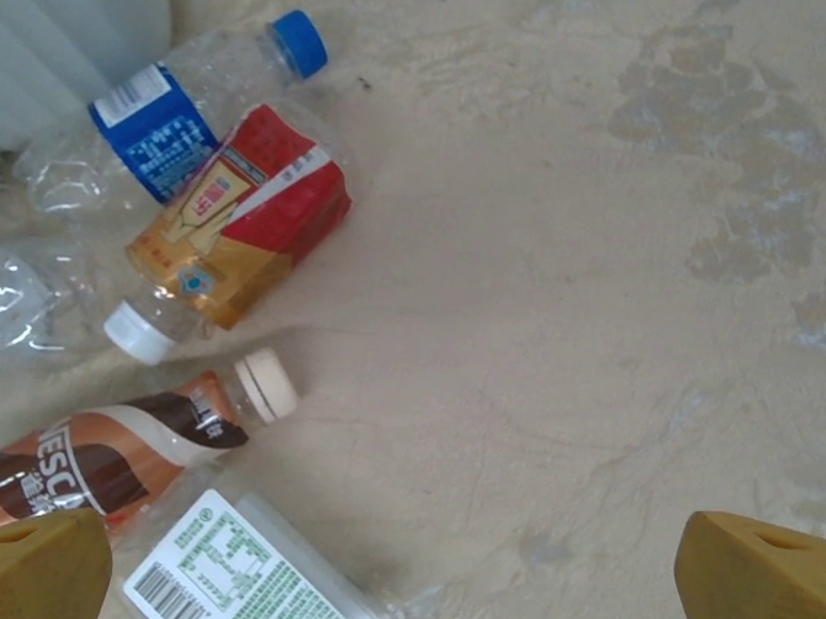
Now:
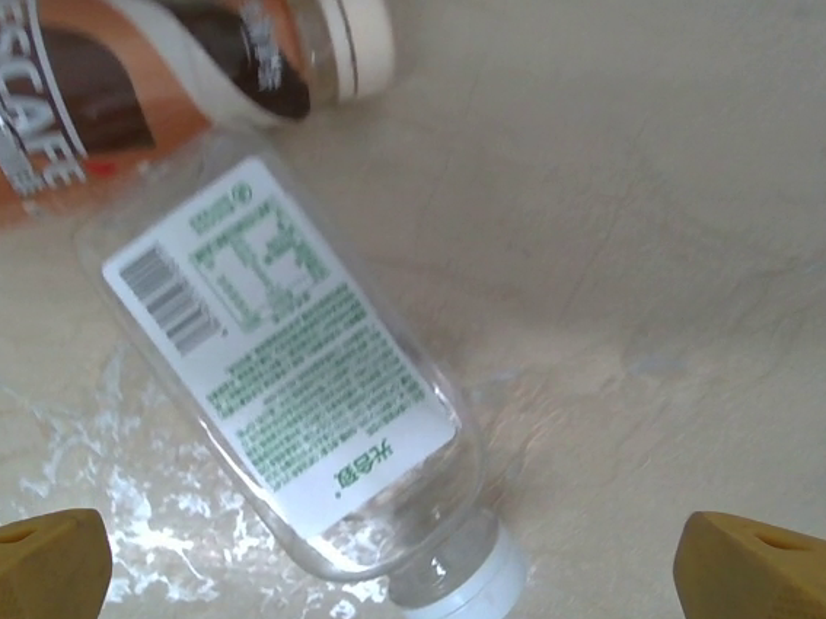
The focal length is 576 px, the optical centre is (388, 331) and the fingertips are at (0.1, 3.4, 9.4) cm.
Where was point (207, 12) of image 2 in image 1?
[166, 404]
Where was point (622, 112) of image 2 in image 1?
[467, 375]
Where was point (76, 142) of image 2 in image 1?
[98, 508]
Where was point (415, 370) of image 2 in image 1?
[340, 613]
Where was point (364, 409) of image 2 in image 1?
out of view
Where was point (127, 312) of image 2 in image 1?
[142, 614]
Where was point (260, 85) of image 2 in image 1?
[209, 436]
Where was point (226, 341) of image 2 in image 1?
out of view
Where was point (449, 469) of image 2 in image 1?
out of view
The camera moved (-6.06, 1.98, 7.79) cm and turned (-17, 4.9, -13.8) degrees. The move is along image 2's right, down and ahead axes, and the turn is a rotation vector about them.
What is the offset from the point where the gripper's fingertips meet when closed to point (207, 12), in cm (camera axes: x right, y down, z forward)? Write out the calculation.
Match in image 1: (166, 404)
Lens distortion: small
Corrected for the turn = (166, 404) rotated by (17, -4.9, 13.8) degrees = (112, 168)
Disparity in y = 168 - 12 = 156 px
Pixels from centre = 168 - 331 = -163 px
Depth = (focal length · move down - pixels from centre · move ahead) / disparity = (576 · 1.98 - (-163) · 7.79) / 156 = (1140.48 - (-1269.77)) / 156 = 2410.25 / 156 = 15.5 cm
Right of the camera = (x - centre x) · depth / focal length = (207 - 388) · 15.5 / 576 = -4.9 cm
Down from the camera = (y - centre y) · depth / focal length = (12 - 331) · 15.5 / 576 = -8.6 cm
From the fingertips = (right, down, depth) - fingertips = (-4.9, -8.6, 15.5) - (0.1, 3.4, 9.4) = (-5.0, -12.0, 6.1) cm
Between the fingers? no
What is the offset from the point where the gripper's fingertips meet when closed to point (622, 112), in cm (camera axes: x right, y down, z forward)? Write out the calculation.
Match in image 1: (467, 375)
Lens distortion: small
Corrected for the turn = (467, 375) rotated by (17, -4.9, 13.8) degrees = (426, 216)
Disparity in x = 426 - 622 = -196 px
Pixels from centre = 426 - 388 = 38 px
Depth = (focal length · move right - pixels from centre · move ahead) / disparity = (576 · (-6.06) - 38 · 7.79) / (-196) = (-3490.56 - 296.02) / (-196) = -3786.58 / (-196) = 19.3 cm
Right of the camera = (x - centre x) · depth / focal length = (622 - 388) · 19.3 / 576 = 7.8 cm
Down from the camera = (y - centre y) · depth / focal length = (112 - 331) · 19.3 / 576 = -7.3 cm
From the fingertips = (right, down, depth) - fingertips = (7.8, -7.3, 19.3) - (0.1, 3.4, 9.4) = (7.7, -10.7, 9.9) cm
Between the fingers? no
